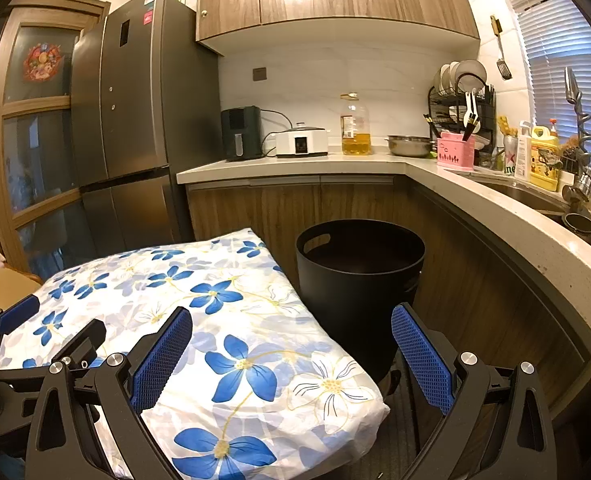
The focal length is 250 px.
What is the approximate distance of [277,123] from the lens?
1381 mm

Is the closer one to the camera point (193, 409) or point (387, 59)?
point (193, 409)

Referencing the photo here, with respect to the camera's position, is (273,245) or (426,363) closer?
(426,363)

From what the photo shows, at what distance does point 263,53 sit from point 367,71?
2.147 ft

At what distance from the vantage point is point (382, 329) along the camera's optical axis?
0.35m

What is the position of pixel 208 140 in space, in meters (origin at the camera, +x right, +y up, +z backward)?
(-0.498, 0.576, -1.278)

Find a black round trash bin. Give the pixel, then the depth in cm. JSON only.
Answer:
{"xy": [360, 282], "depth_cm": 31.3}

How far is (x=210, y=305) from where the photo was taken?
1.233ft

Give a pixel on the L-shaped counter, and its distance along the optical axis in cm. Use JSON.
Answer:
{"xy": [476, 193], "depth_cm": 36.0}

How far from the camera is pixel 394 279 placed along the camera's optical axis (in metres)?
0.31

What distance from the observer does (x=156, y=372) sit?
0.07m

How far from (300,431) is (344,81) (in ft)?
5.14

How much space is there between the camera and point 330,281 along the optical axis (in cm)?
33.3

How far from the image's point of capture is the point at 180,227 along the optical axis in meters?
1.05

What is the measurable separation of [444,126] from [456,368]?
1480 millimetres

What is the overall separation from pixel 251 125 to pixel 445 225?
3.537 feet

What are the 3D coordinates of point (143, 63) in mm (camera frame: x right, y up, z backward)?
(-646, 752, -692)

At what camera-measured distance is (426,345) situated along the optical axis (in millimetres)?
77

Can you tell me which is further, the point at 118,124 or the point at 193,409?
the point at 118,124
